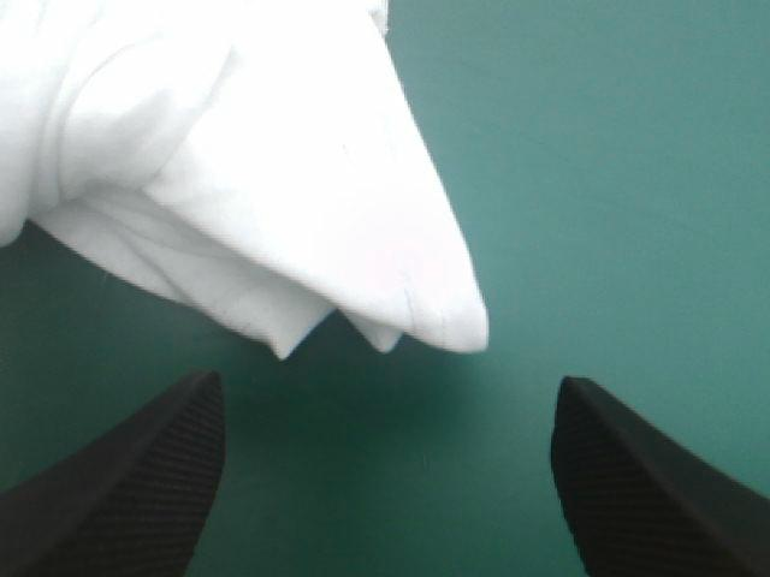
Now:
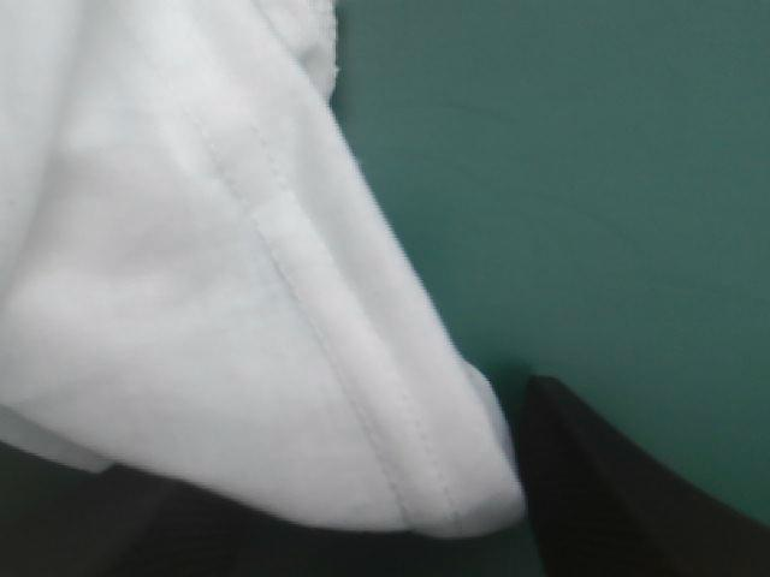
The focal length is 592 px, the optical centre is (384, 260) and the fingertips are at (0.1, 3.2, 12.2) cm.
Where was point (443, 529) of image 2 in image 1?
[433, 330]
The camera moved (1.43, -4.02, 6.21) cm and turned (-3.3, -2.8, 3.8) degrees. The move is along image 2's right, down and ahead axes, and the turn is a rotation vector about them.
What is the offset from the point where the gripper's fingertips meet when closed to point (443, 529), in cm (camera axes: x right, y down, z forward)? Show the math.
Same point in image 1: (433, 330)
Lens distortion: small
Without the rotation = (433, 330) rotated by (3.3, 2.8, -3.8) degrees = (465, 292)
Shift in y = 292 − 529 = -237 px
Pixels from centre = 292 − 260 = 32 px
Depth = (focal length × move down − pixels from centre × move ahead) / shift = (592 × (-4.02) − 32 × 6.21) / (-237) = (-2379.84 − 198.72) / (-237) = -2578.56 / (-237) = 10.9 cm
Right of the camera = (x − centre x) × depth / focal length = (443 − 384) × 10.9 / 592 = 1.1 cm
Down from the camera = (y − centre y) × depth / focal length = (529 − 260) × 10.9 / 592 = 5.0 cm
From the fingertips = (right, down, depth) − fingertips = (1.1, 5.0, 10.9) − (0.1, 3.2, 12.2) = (1.0, 1.8, -1.3) cm
Between the fingers? maybe
